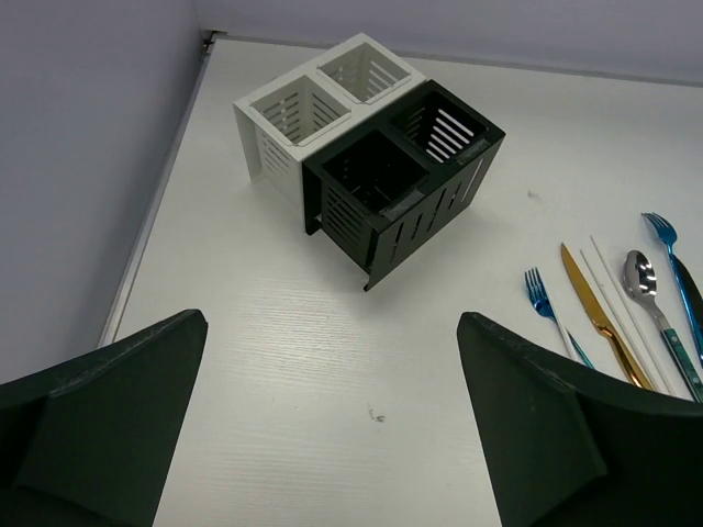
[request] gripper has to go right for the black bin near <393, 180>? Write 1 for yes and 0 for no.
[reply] 1
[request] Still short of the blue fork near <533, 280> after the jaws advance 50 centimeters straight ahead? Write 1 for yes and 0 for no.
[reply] 0
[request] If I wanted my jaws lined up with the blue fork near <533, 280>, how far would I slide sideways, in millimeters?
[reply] Right: 222 millimeters
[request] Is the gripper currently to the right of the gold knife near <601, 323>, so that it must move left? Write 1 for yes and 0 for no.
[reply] 0
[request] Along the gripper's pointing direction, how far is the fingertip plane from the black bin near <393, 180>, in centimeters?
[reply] 28.9 centimeters
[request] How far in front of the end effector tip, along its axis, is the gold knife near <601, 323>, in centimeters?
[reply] 17.9 centimeters
